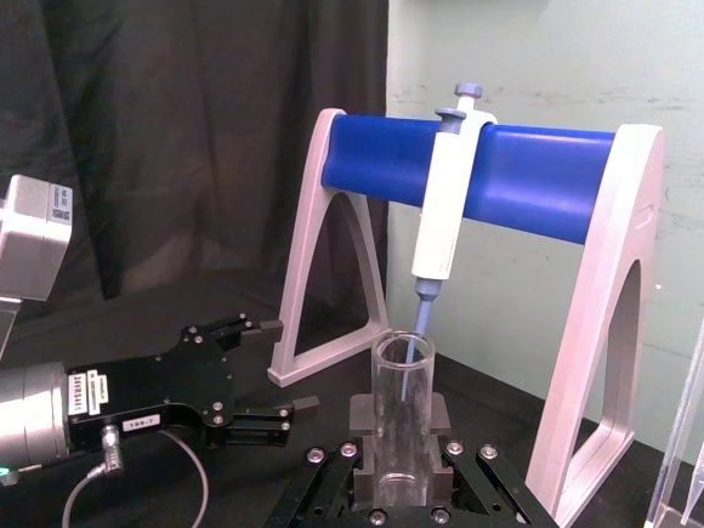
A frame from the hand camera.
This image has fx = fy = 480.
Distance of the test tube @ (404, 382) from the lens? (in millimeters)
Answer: 137mm
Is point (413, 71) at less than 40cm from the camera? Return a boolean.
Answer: false
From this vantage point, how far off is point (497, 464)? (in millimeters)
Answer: 138mm
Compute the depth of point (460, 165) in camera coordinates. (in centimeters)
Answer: 32.4cm
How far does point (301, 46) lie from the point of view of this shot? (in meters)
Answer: 0.750m
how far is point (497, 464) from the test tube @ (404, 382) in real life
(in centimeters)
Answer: 3.6cm
